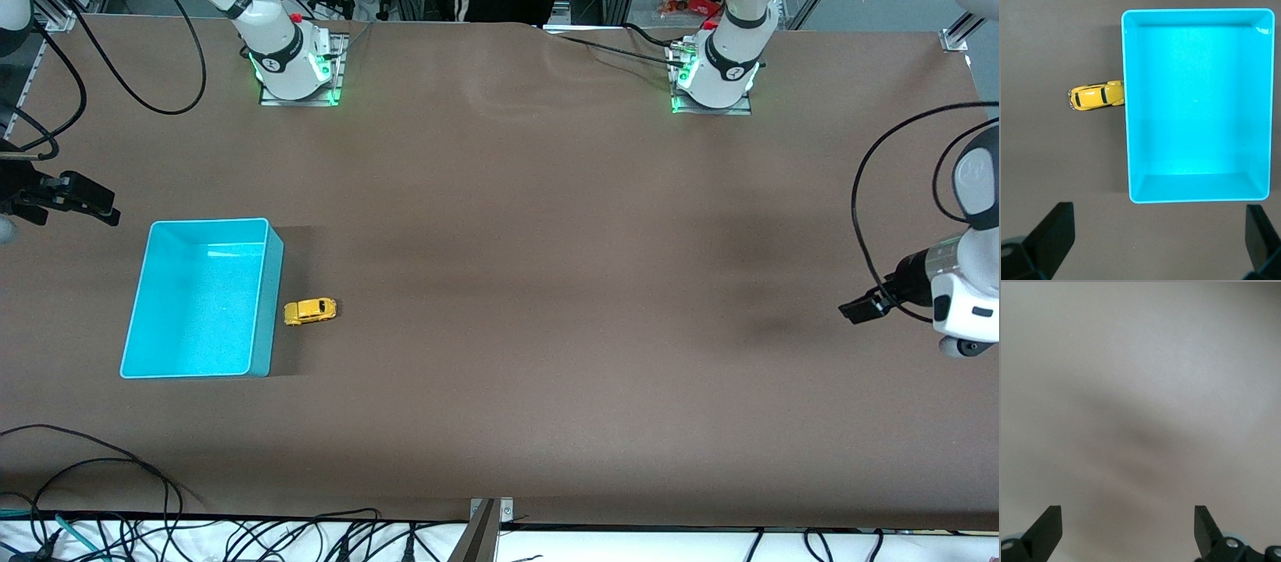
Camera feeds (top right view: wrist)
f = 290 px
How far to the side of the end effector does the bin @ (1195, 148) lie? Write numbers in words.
Forty-two millimetres right
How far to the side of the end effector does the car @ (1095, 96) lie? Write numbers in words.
One hundred forty-three millimetres left
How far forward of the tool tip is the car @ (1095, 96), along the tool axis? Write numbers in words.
Three hundred seventy-eight millimetres
